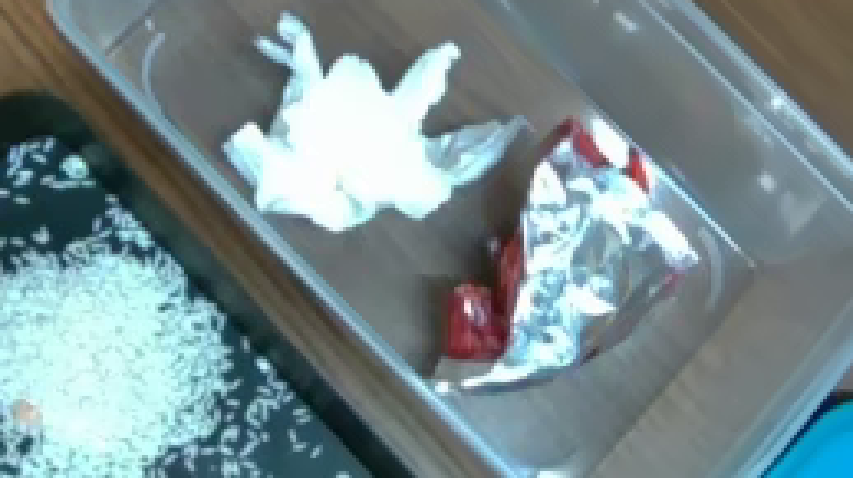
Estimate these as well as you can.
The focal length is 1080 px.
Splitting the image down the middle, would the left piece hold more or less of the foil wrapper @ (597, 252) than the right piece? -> Less
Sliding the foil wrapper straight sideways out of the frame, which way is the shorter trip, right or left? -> Right
